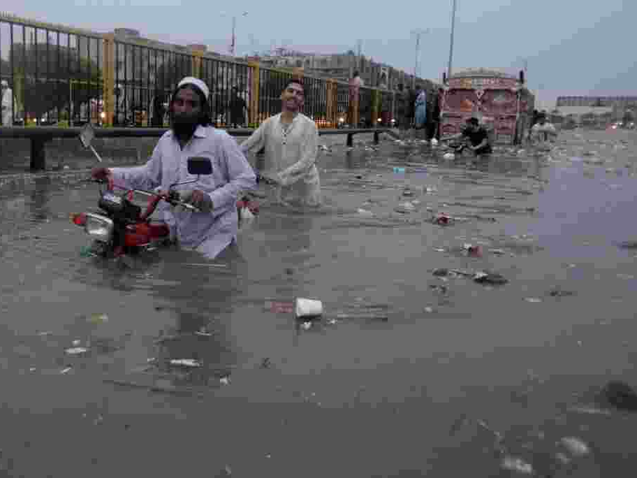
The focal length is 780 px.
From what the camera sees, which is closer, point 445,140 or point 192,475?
point 192,475

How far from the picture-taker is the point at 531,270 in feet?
17.7

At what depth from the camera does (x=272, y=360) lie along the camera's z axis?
3.38 m

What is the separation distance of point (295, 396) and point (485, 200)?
7471 mm

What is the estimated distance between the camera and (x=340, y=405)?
9.45 feet

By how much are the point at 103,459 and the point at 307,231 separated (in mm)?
4643

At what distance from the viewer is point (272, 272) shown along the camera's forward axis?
520cm

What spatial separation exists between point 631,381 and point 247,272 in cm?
266

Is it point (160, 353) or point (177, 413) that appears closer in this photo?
point (177, 413)

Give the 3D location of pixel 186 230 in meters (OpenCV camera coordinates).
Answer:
(-0.91, -0.06, 5.39)

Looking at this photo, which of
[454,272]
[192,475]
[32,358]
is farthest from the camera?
[454,272]

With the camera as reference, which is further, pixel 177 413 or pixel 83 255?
pixel 83 255

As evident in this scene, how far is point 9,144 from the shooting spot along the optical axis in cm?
1058

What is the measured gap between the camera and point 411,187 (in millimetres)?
11498

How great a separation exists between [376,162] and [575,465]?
15064 mm

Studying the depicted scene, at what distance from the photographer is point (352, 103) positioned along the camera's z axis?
24271 mm

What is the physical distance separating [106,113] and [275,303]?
817 centimetres

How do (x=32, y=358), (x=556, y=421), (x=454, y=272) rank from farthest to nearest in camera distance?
(x=454, y=272)
(x=32, y=358)
(x=556, y=421)

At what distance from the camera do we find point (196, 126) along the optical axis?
17.1 feet

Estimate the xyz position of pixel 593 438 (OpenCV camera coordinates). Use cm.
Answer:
(93, 67, 264)

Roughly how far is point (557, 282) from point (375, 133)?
72.0 feet

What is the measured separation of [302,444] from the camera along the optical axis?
2554 mm

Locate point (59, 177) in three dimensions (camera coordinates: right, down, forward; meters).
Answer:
(-3.43, -0.82, 10.36)
